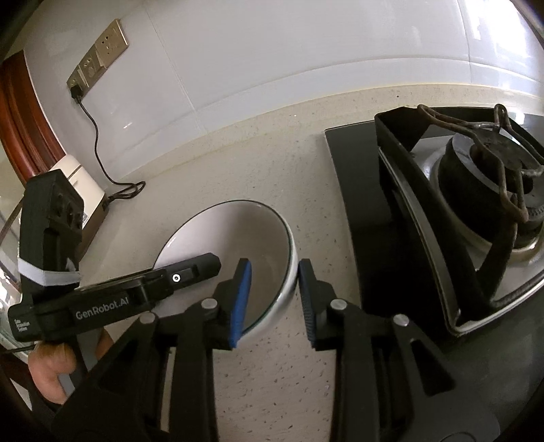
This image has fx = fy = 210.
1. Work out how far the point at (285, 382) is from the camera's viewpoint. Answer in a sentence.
The point at (285, 382) sits 0.109 meters from the camera.
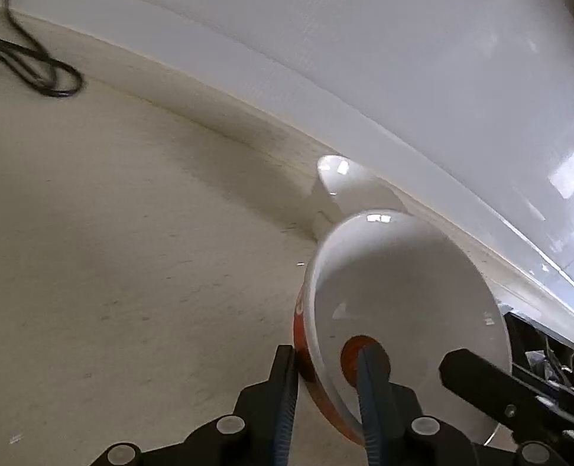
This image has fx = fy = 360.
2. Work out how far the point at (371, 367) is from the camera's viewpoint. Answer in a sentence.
The point at (371, 367) sits 0.093 meters from the camera.
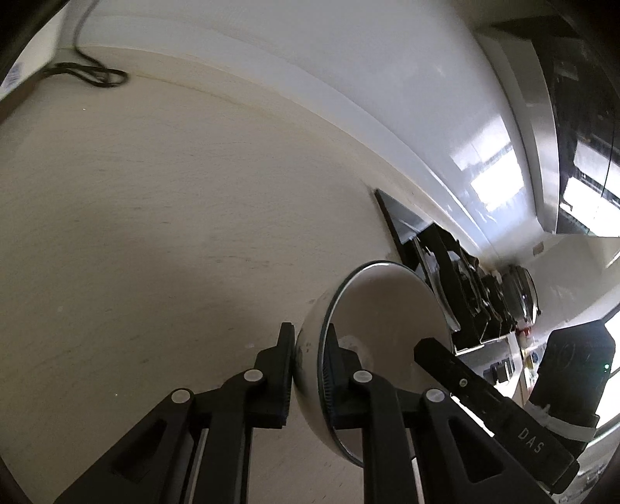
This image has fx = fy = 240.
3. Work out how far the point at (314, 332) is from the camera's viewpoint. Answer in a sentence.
The point at (314, 332) sits 0.087 meters from the camera.
